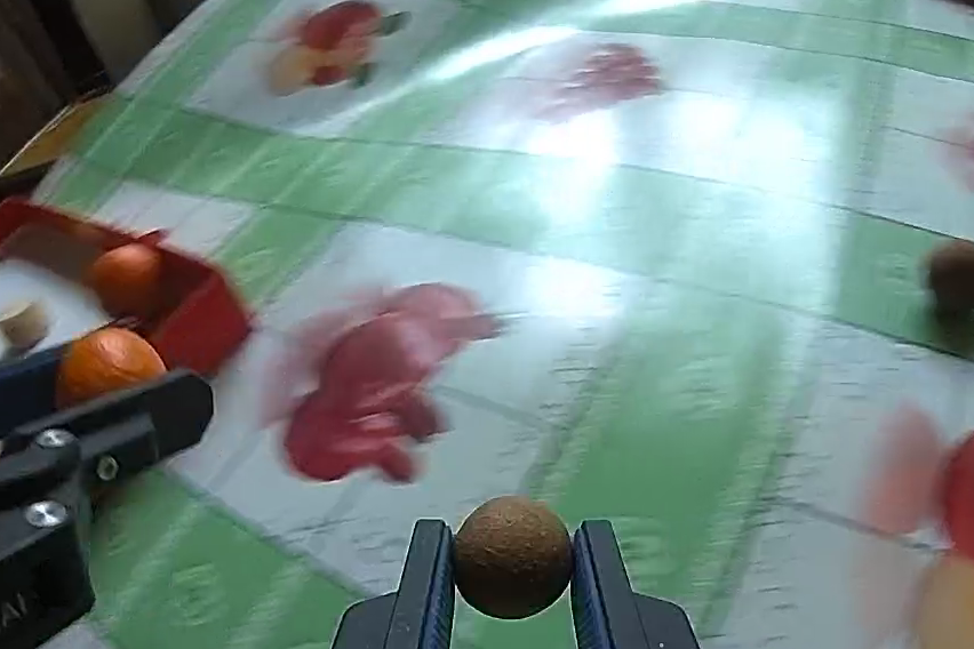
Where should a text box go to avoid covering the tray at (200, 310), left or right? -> right
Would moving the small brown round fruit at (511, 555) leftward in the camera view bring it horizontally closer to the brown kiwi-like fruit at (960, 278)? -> no
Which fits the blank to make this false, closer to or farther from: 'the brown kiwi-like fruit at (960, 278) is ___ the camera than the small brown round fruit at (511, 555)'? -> closer to
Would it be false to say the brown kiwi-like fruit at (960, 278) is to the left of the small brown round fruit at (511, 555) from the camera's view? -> yes
